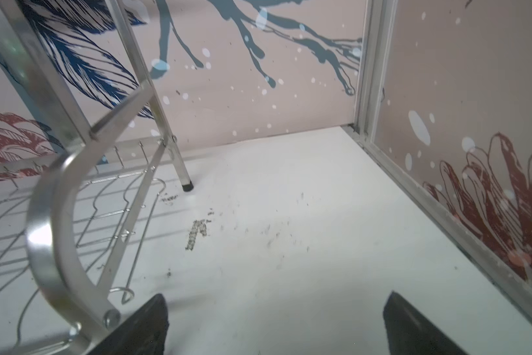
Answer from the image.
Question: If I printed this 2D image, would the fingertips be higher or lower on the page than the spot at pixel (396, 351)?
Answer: The fingertips are higher in the 2D image.

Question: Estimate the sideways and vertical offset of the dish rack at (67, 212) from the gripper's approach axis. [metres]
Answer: Move the gripper 0.103m to the left and 0.025m up.

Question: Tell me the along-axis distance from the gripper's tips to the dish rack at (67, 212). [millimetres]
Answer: The dish rack at (67, 212) is 29mm ahead.

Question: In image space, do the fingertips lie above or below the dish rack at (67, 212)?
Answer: In the picture, the fingertips are below the dish rack at (67, 212).

